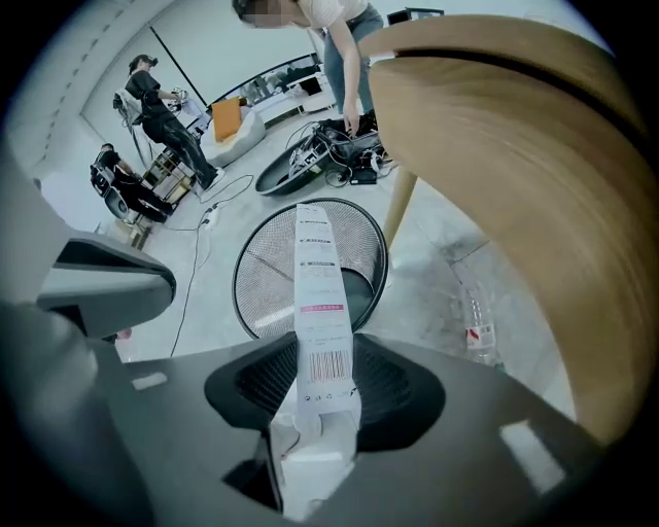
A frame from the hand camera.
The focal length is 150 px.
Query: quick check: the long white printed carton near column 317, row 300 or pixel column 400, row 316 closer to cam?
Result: the long white printed carton near column 317, row 300
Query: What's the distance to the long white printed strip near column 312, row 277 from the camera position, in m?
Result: 0.122 m
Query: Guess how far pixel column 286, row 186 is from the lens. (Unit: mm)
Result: 667 mm
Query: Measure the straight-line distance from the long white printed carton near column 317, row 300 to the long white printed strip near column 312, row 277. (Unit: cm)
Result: 1.9 cm
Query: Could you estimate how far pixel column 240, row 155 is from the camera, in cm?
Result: 149.3 cm
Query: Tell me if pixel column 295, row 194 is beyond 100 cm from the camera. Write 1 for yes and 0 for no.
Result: 0
